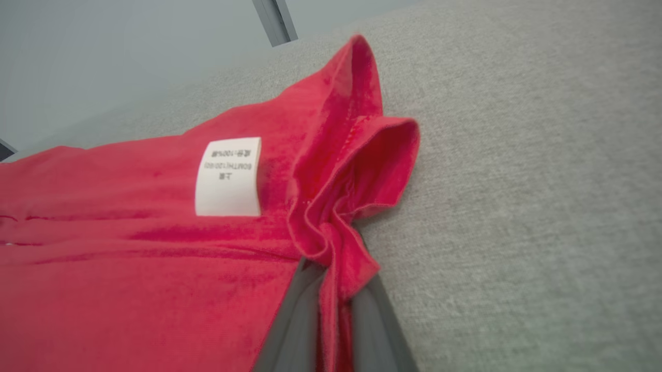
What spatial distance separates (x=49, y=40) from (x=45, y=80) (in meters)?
0.133

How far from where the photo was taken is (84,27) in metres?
0.547

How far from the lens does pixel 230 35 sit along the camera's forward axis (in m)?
0.575

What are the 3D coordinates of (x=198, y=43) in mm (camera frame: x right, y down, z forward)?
(-306, -386, 585)

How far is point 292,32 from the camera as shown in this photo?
57.1cm

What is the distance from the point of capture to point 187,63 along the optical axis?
62.2 centimetres

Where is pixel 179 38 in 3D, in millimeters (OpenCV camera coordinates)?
(-347, -393, 576)

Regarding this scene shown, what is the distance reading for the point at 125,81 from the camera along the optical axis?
0.654 meters

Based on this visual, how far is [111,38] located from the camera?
0.570 meters

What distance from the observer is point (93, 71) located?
62.8 centimetres

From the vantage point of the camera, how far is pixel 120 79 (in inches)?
25.50

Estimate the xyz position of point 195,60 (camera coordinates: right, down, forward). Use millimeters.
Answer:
(-329, -362, 616)

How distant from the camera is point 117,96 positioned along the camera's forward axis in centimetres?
68.5
